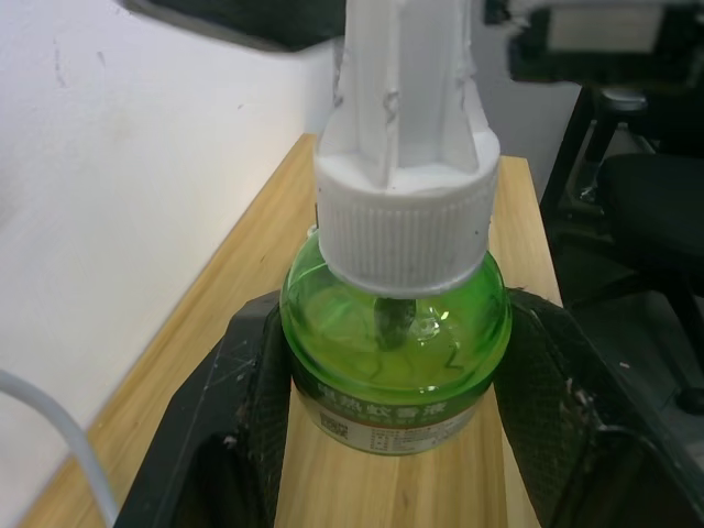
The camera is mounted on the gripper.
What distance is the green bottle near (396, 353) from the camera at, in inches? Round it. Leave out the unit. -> 3
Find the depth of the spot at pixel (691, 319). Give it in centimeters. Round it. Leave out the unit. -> 93
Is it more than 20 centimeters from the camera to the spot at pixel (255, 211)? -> yes
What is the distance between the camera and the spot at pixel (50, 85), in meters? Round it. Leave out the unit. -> 0.21
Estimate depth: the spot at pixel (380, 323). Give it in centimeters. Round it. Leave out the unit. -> 7
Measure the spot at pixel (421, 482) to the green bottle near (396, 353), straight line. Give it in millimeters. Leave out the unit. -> 227
